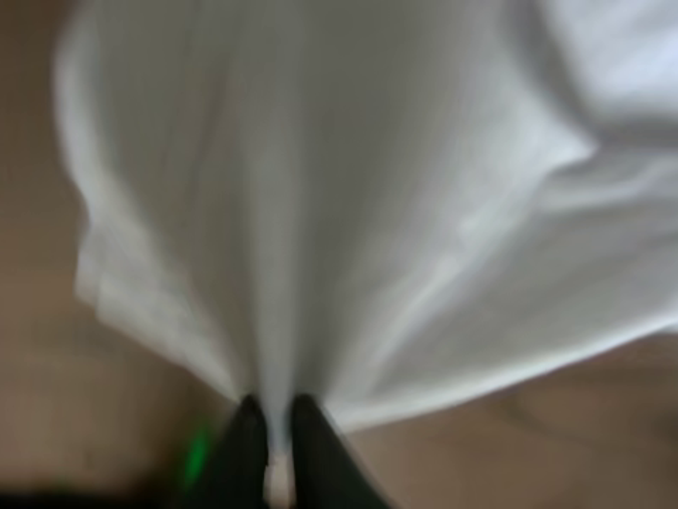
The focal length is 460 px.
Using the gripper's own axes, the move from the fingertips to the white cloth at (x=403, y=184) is 4.3 cm right, 2.5 cm up and 8.0 cm forward.
